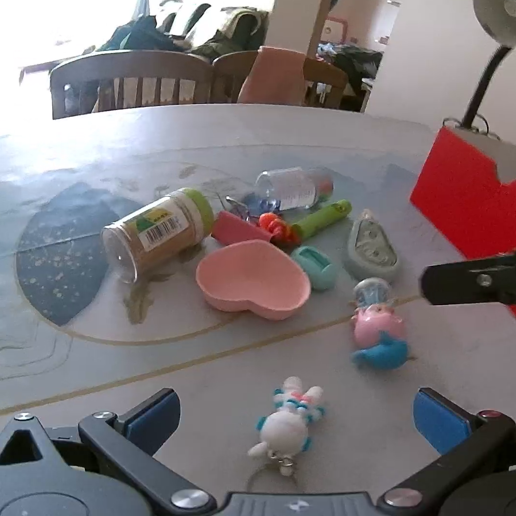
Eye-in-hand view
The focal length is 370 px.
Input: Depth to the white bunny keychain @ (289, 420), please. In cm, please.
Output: Depth: 17.3 centimeters.
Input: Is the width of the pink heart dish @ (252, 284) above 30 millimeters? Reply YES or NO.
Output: YES
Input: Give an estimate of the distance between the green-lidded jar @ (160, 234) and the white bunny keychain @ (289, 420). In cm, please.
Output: The distance is about 14.7 centimeters.
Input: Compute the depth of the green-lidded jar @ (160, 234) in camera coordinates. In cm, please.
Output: Roughly 22.9 centimeters.
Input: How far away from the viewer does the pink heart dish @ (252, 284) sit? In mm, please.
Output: Roughly 251 millimeters from the viewpoint.
